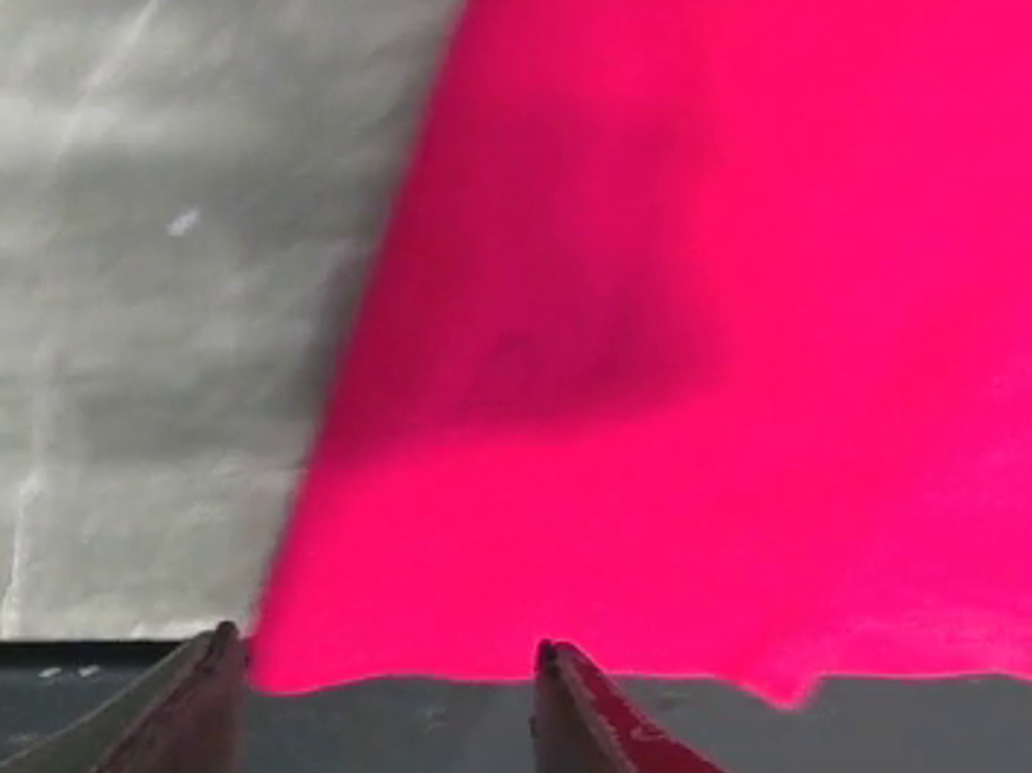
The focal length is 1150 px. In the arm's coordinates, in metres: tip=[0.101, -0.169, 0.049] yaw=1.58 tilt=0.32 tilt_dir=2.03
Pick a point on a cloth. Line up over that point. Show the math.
Cloth: pixel (864, 298)
Where the gripper would land: (315, 449)
Offset right in the picture ≈ 0.091 m
Offset up in the picture ≈ 0.015 m
Picture right, in the arm's axes = (cos(yaw), sin(yaw)) = (cos(1.58), sin(1.58)) = (-0.009, 1.000)
Picture up, in the arm's axes = (-sin(yaw), cos(yaw)) = (-1.000, -0.009)
Move = offset right × picture right + offset up × picture up = 0.091 × (-0.009, 1.000) + 0.015 × (-1.000, -0.009) = (-0.016, 0.091) m
New position = tip + move = (0.101, -0.169) + (-0.016, 0.091) = (0.085, -0.078) m
Length of the move = √((-0.016)² + 0.091²) = 0.092 m
Already lined up (within 0.02 m)? 0.092 ≥ 0.02, so no
